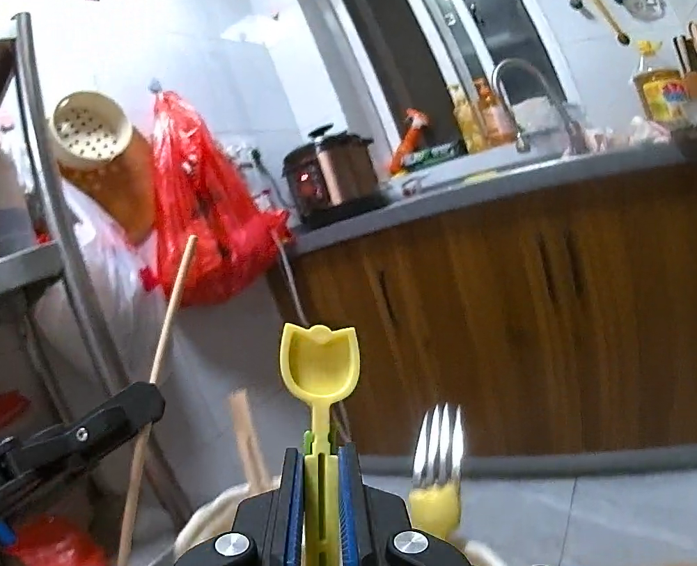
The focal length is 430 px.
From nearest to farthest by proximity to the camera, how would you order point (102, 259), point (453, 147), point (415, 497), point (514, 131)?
point (415, 497)
point (102, 259)
point (514, 131)
point (453, 147)

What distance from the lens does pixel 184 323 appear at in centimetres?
99.5

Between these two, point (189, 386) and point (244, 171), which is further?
point (244, 171)

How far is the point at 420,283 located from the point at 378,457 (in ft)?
1.946

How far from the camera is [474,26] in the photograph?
141.9 cm

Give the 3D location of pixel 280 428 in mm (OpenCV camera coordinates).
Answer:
(-199, 423, 1193)

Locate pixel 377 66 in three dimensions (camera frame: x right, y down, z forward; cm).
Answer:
(12.9, -92.1, 164.8)

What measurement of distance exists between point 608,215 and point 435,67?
1.051 meters

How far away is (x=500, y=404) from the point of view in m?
1.014

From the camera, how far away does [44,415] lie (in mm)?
647

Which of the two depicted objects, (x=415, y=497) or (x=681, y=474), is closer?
(x=415, y=497)

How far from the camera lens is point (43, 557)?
354 millimetres

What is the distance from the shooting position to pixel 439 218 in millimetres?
974

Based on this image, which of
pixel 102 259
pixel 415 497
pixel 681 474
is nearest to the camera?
pixel 415 497

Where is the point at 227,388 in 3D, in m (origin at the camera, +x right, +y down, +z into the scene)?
(-0.317, 0.270, 1.065)

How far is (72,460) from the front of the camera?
0.448 feet

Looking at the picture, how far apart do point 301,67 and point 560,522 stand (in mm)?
1696

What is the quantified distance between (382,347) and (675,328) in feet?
2.481

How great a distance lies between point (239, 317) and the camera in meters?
1.162

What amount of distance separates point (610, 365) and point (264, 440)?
0.931m

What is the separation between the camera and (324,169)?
3.977 ft

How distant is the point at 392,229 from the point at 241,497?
2.887 ft
